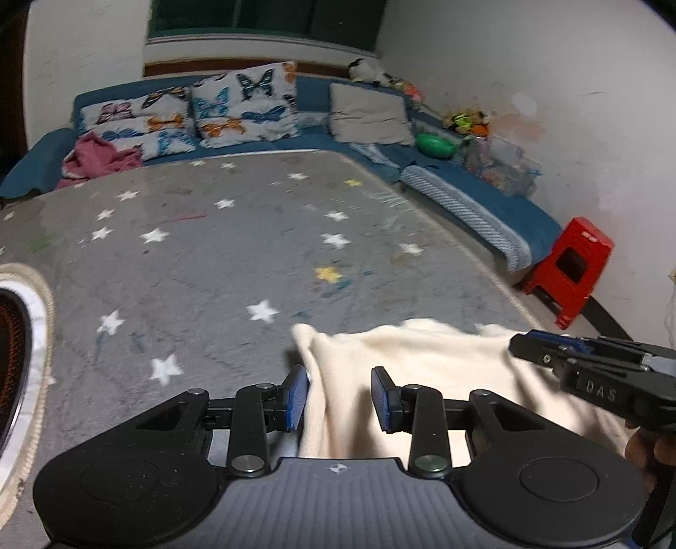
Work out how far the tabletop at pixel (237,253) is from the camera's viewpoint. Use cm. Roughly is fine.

That's 29 centimeters.

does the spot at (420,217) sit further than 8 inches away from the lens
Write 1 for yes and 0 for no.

1

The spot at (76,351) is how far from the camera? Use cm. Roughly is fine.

Close to 17 centimeters.

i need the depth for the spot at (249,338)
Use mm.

About 219 millimeters.

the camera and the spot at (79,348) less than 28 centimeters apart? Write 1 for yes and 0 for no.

1

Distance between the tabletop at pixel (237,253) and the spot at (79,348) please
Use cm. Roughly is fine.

The distance is about 17 centimeters.

